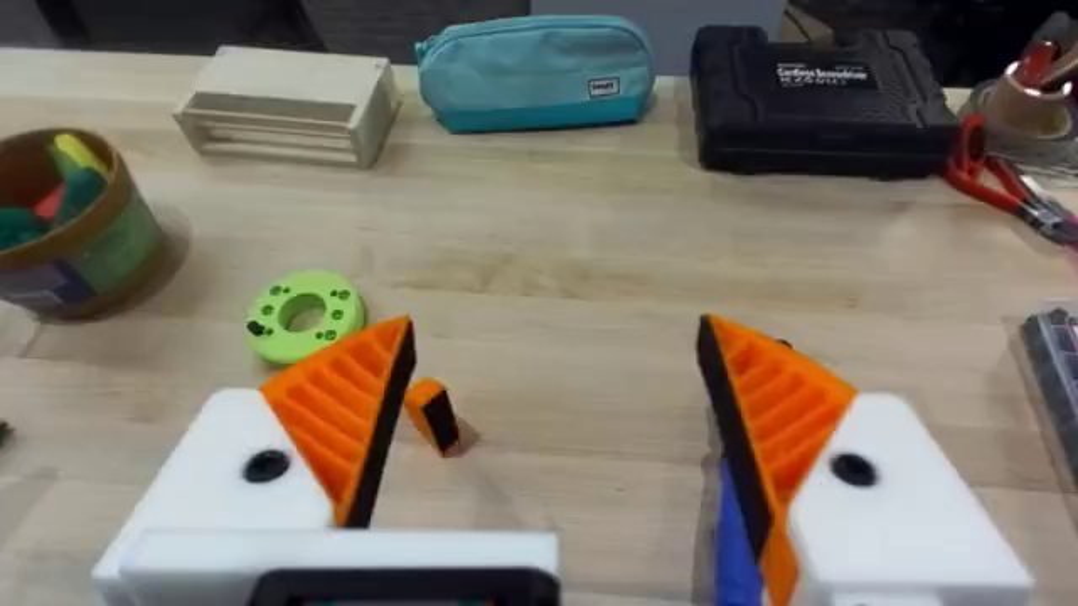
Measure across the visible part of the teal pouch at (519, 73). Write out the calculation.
True span ≈ 23.3 cm
Opposite edges: (418, 79), (652, 66)
Apparent span = √((652 - 418)² + (79 - 66)²) = 234 px
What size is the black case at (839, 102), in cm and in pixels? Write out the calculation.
True span ≈ 22.8 cm
Opposite edges: (692, 98), (946, 105)
Apparent span = √((946 - 692)² + (105 - 98)²) = 254 px
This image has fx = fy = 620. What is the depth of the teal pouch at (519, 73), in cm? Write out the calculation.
Distance from the camera = focal length × true span / apparent span = 620 × 23.3 / 234 = 61.7 cm
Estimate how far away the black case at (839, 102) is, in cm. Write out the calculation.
Distance from the camera = focal length × true span / apparent span = 620 × 22.8 / 254 = 55.7 cm
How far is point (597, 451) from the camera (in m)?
0.44
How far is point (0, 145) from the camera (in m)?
0.49
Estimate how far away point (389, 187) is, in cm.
59.7
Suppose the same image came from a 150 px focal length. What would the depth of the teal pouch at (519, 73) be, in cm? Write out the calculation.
Distance from the camera = focal length × true span / apparent span = 150 × 23.3 / 234 = 14.9 cm
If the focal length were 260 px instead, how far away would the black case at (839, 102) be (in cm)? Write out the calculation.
Distance from the camera = focal length × true span / apparent span = 260 × 22.8 / 254 = 23.3 cm
